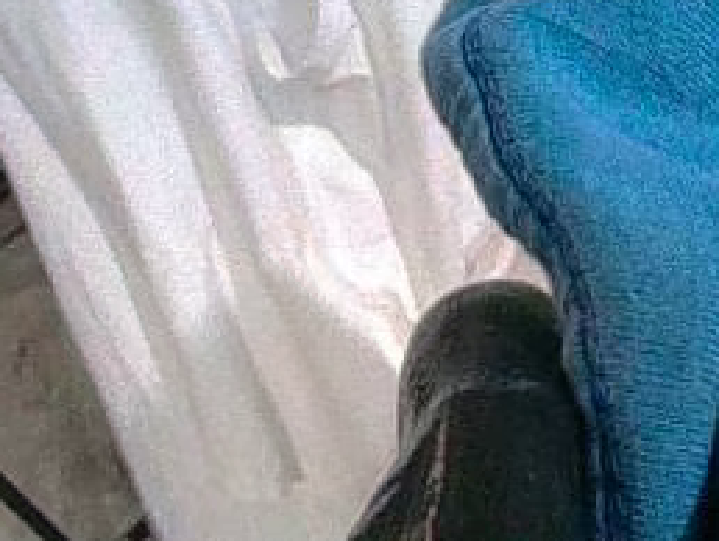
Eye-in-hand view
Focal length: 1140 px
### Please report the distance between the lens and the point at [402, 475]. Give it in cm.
6.5 cm.

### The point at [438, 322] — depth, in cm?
8.0 cm.

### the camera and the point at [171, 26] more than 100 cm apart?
No.

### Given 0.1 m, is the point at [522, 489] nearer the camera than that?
Yes.

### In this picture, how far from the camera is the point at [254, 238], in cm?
75.1 cm.

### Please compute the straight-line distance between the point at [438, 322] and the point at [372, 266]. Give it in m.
0.679 m.

